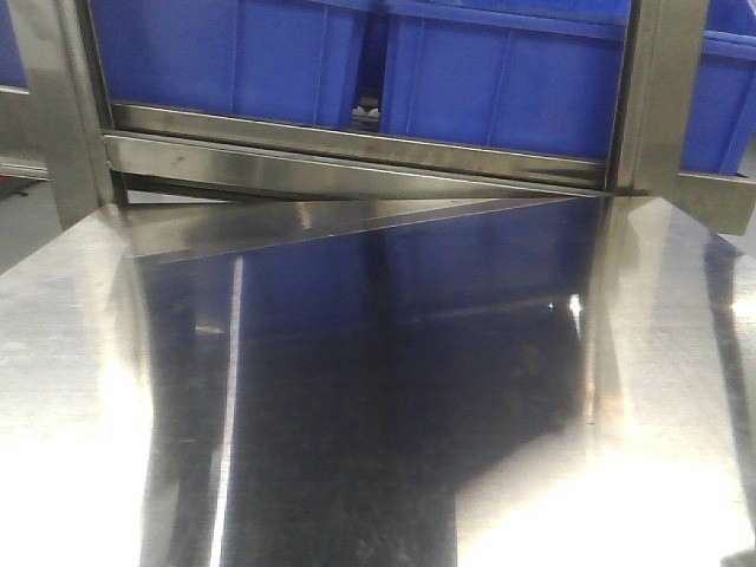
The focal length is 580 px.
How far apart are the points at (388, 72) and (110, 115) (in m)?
0.328
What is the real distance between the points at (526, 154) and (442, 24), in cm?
18.0
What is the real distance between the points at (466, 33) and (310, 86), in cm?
19.1
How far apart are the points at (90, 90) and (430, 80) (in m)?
0.376
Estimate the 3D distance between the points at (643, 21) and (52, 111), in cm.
62.2
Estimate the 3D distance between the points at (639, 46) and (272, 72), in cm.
40.6
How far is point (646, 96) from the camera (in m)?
0.615
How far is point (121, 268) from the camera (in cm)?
68.7
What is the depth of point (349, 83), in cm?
70.9
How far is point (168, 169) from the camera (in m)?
0.650
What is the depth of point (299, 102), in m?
0.698
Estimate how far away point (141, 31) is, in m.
0.673
